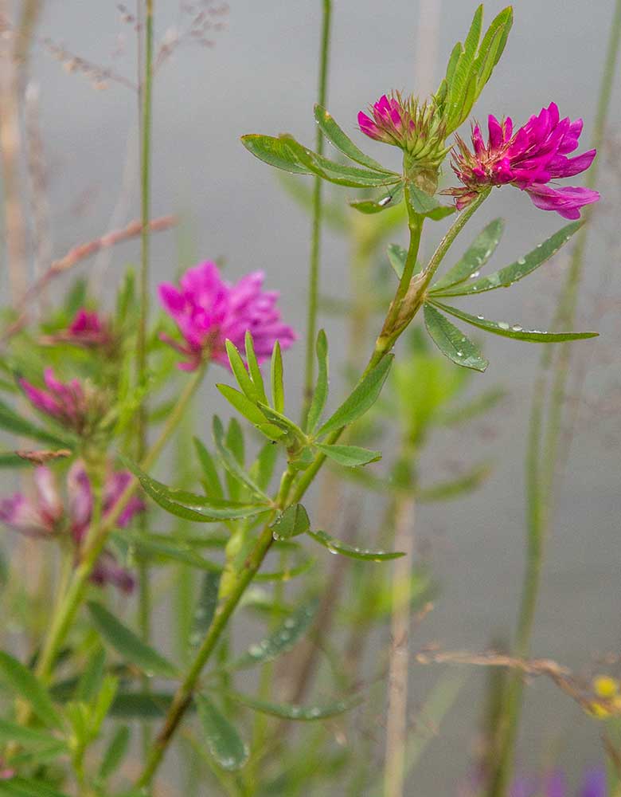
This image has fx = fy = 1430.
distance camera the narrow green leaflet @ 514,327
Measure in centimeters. 29.8 cm.
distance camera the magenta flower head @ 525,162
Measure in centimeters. 29.2 cm.
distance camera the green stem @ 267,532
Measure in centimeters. 32.3 cm.
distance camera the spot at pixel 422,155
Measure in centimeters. 29.3 cm.
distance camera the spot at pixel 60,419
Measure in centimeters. 39.5 cm.
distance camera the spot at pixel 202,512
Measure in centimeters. 30.8 cm.
